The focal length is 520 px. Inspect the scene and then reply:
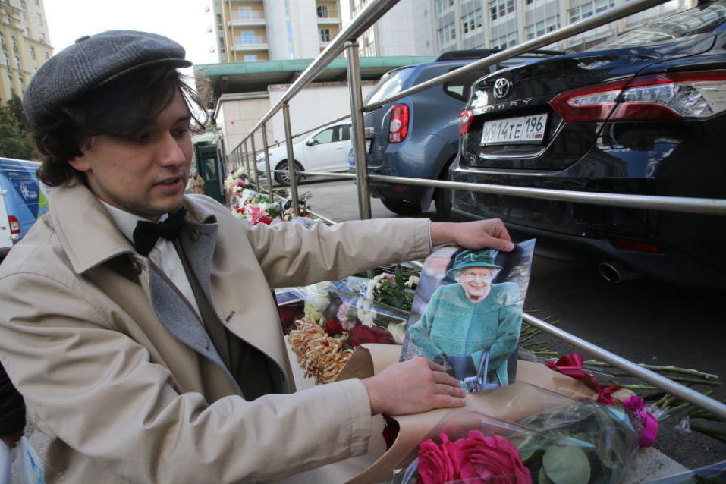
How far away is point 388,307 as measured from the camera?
4.99ft

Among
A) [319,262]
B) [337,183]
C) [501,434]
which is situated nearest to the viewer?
[501,434]

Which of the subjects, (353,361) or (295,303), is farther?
(295,303)

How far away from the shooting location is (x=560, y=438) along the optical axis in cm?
85

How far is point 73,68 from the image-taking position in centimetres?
105

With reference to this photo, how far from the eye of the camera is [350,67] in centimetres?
211

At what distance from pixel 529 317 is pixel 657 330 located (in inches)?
59.0

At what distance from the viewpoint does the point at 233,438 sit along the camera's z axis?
2.86ft

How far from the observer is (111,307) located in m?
1.02

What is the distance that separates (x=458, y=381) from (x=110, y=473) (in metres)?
0.70

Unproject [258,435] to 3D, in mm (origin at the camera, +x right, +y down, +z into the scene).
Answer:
(-176, 326, 881)

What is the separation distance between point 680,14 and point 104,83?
301 centimetres

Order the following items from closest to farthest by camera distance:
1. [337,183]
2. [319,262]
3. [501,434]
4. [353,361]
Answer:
[501,434] → [353,361] → [319,262] → [337,183]

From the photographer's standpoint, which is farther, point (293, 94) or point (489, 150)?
point (293, 94)

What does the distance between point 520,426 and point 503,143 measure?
2.08m

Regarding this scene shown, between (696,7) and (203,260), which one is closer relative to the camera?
(203,260)

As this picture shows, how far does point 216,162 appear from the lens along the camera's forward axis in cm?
1606

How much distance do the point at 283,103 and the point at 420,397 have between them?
3107mm

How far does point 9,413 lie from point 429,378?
171cm

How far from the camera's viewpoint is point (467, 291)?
1080 mm

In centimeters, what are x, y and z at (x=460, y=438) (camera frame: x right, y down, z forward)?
(17, 34, 90)

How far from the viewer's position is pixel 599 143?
212cm

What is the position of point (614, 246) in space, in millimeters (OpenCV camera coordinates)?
(1012, 20, 2116)
